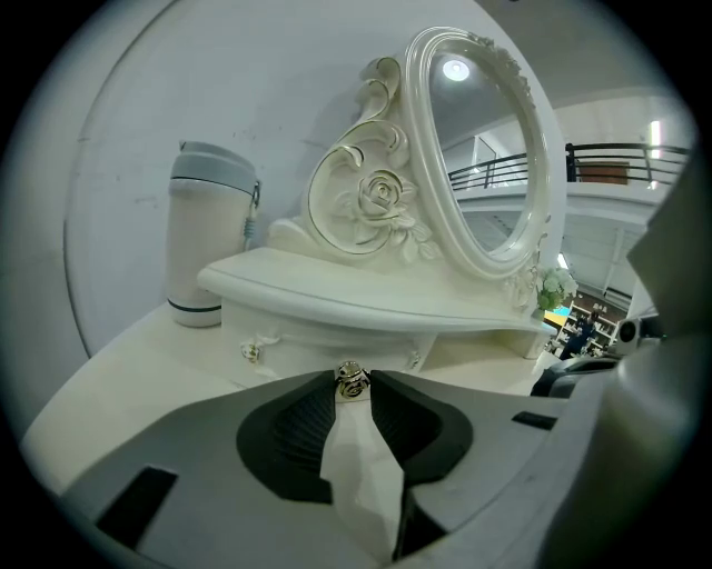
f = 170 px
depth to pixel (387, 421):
75 mm.
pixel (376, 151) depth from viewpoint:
183 mm.
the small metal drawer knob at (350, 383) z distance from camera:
100 mm.
